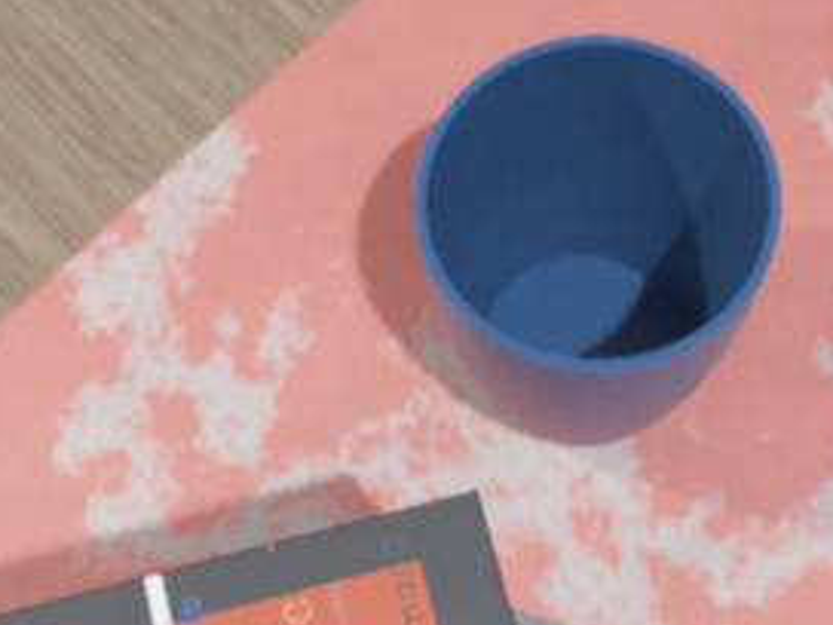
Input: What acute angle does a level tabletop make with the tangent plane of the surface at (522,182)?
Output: Around 83 degrees
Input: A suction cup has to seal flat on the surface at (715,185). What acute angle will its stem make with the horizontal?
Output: Around 4 degrees
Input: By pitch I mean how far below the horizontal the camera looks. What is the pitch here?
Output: Around 70 degrees
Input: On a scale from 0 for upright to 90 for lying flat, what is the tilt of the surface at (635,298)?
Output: Around 89 degrees
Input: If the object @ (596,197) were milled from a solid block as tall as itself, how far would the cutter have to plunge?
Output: Around 12.3 centimeters
